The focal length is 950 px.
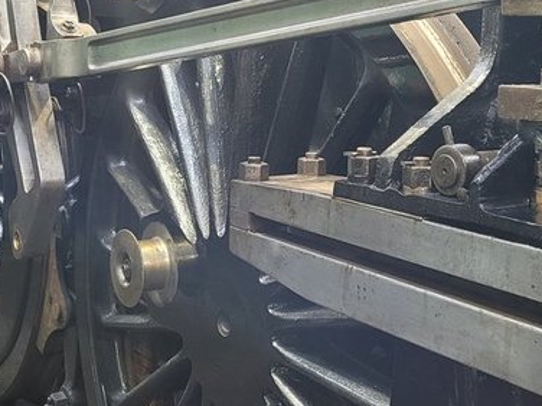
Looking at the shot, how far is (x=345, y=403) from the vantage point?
1662 millimetres

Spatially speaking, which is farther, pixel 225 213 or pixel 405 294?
pixel 225 213

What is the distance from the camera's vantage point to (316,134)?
1.78 metres

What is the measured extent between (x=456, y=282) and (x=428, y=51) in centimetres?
44

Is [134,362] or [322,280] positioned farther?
[134,362]

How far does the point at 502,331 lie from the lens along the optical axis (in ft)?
3.35

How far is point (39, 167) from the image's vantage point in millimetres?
2202

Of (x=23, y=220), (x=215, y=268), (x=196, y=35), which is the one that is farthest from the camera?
(x=23, y=220)

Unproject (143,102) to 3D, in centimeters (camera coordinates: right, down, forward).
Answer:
(-29, -23, 220)

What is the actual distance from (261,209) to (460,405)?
422 millimetres

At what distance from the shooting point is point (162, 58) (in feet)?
5.61

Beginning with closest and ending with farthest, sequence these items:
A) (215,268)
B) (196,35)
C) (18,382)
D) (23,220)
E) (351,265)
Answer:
(351,265) → (196,35) → (215,268) → (23,220) → (18,382)

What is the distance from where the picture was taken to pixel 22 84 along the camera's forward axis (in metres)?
2.29

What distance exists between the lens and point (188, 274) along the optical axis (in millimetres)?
1952

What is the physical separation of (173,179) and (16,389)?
1206mm

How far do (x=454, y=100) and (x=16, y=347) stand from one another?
1970 mm

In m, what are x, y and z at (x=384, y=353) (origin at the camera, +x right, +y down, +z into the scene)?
(0.19, 0.26, 1.64)

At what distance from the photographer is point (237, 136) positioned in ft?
6.23

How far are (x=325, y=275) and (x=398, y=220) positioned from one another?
0.61ft

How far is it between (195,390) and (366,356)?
552 mm

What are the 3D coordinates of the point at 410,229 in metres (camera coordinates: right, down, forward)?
(0.17, 0.03, 1.14)

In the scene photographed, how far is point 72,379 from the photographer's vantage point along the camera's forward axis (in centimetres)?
263

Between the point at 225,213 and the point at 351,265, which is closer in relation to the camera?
the point at 351,265
